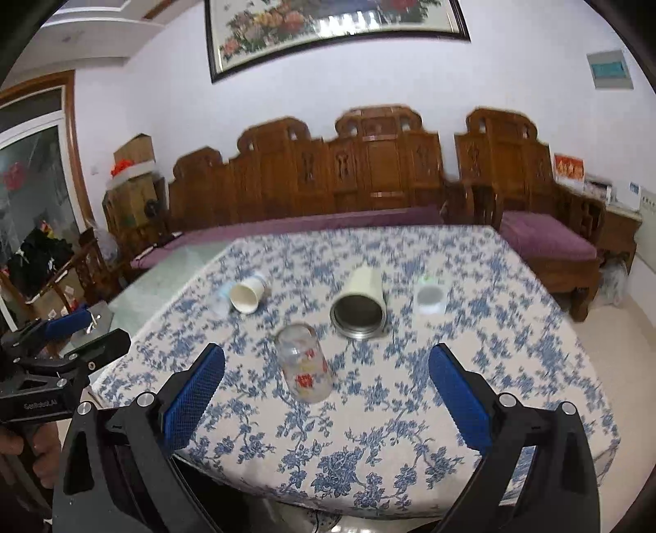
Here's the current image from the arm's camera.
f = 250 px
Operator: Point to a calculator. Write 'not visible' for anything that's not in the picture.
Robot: not visible
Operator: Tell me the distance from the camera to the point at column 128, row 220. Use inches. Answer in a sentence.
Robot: The camera sees the point at column 128, row 220 at a depth of 62.1 inches.
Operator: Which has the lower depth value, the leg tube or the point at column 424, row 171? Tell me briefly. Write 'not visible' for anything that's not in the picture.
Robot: not visible
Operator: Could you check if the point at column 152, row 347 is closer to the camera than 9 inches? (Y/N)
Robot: N.
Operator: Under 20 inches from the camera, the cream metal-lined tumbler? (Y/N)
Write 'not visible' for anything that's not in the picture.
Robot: Y.
